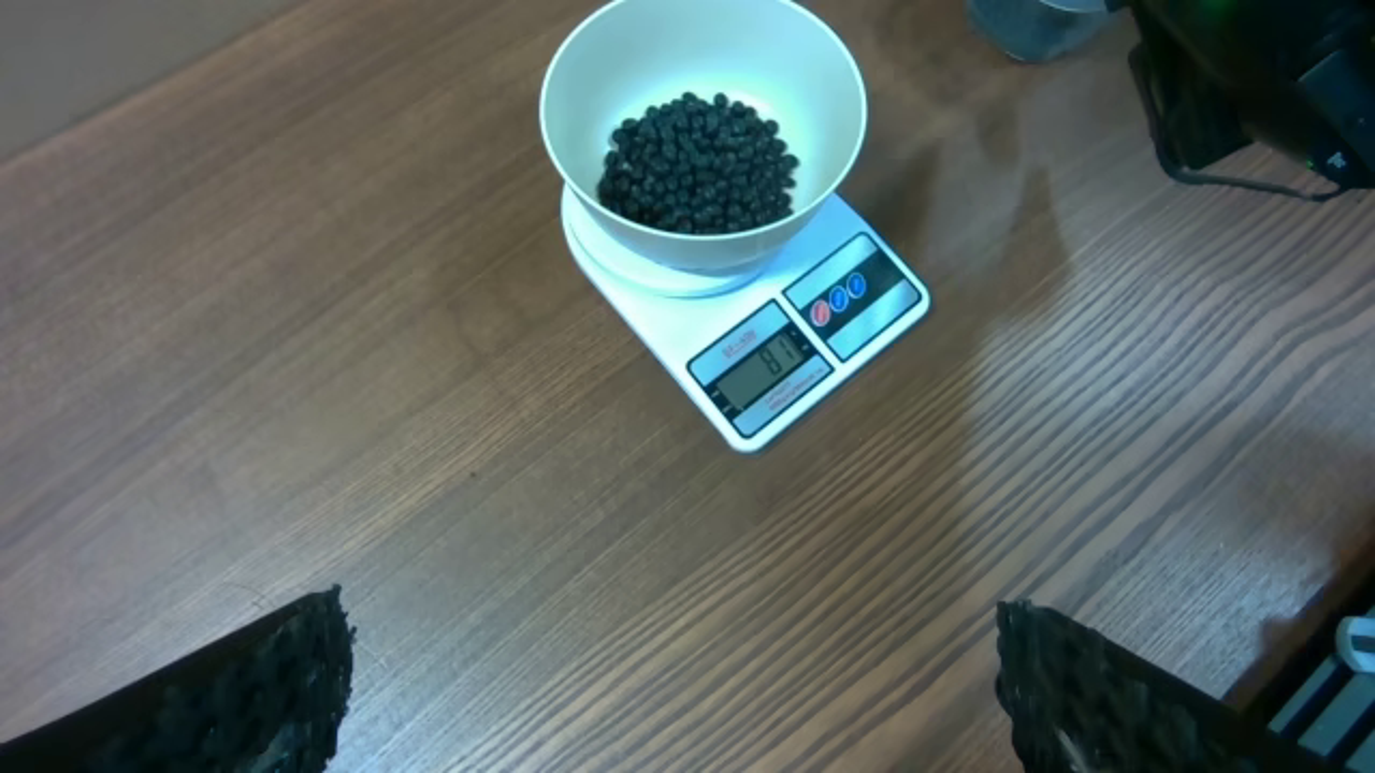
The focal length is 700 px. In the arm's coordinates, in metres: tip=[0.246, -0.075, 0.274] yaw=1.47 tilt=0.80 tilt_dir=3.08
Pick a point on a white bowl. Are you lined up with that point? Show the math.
White bowl: at (652, 50)
Spot straight below the gripper: (704, 635)
Gap right in the picture ~ -0.030 m
Gap up in the picture ~ 0.318 m
Picture right, in the arm's axes = (cos(yaw), sin(yaw)) = (cos(1.47), sin(1.47)) = (0.101, 0.995)
Picture up, in the arm's axes = (-sin(yaw), cos(yaw)) = (-0.995, 0.101)
Move = gap right * picture right + gap up * picture up = -0.030 * (0.101, 0.995) + 0.318 * (-0.995, 0.101) = (-0.319, 0.002) m
New position = tip + move = (0.246, -0.075) + (-0.319, 0.002) = (-0.073, -0.073) m
Length of the move = sqrt((-0.319)**2 + 0.002**2) = 0.319 m
Lined up (within 0.02 m)? 0.319 >= 0.02, so no
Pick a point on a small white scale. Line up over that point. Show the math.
Small white scale: at (761, 336)
Spot straight below the gripper: (704, 635)
Gap right in the picture ~ 0.033 m
Gap up in the picture ~ 0.162 m
Picture right, in the arm's axes = (cos(yaw), sin(yaw)) = (cos(1.47), sin(1.47)) = (0.101, 0.995)
Picture up, in the arm's axes = (-sin(yaw), cos(yaw)) = (-0.995, 0.101)
Move = gap right * picture right + gap up * picture up = 0.033 * (0.101, 0.995) + 0.162 * (-0.995, 0.101) = (-0.158, 0.049) m
New position = tip + move = (0.246, -0.075) + (-0.158, 0.049) = (0.088, -0.026) m
Length of the move = sqrt((-0.158)**2 + 0.049**2) = 0.165 m
Already lined up (within 0.02 m)? 0.165 >= 0.02, so no
